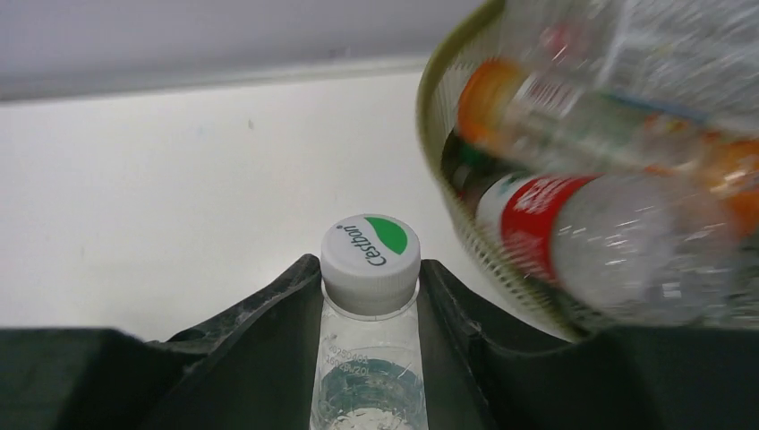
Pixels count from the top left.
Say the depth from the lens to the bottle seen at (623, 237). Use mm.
156mm or so.
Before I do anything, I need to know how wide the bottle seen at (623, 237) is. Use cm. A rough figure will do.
Somewhere near 6cm.
